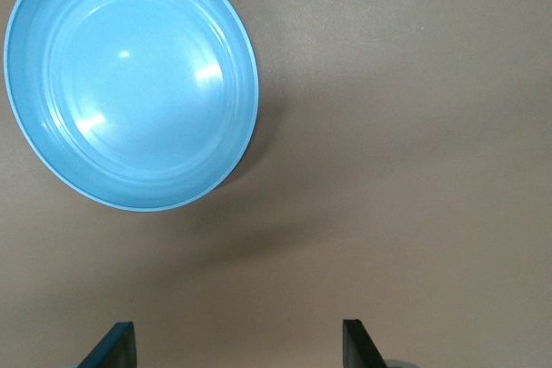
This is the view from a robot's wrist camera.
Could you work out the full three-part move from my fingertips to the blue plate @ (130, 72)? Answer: 3.7 in to the left, then 5.7 in up, then 5.4 in forward
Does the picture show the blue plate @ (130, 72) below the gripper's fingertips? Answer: no
